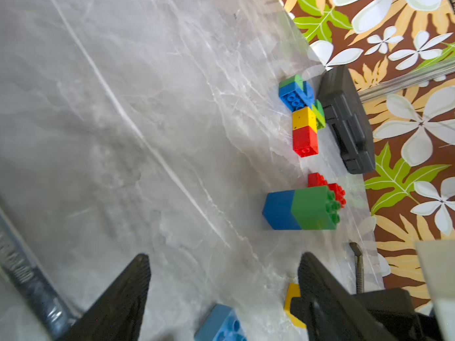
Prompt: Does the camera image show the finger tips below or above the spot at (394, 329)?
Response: above

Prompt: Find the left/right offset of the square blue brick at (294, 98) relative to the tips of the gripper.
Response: 4.9 inches right

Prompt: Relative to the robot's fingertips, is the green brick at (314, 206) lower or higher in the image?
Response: higher

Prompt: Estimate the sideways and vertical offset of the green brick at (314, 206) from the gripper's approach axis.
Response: 3.8 inches right, 3.0 inches down

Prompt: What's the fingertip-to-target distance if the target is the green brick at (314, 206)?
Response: 6.8 inches

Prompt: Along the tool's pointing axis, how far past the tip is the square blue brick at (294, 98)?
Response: 12.5 inches

